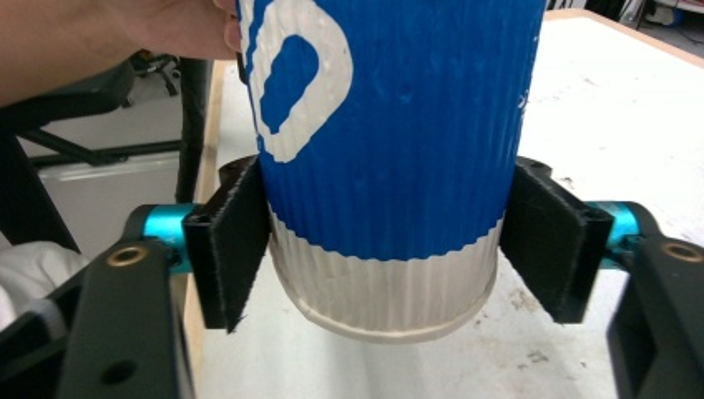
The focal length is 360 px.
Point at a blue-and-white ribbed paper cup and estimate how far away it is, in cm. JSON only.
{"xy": [389, 80], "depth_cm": 6.3}
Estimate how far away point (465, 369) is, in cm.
17.3
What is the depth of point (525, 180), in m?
0.092
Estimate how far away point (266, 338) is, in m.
0.189
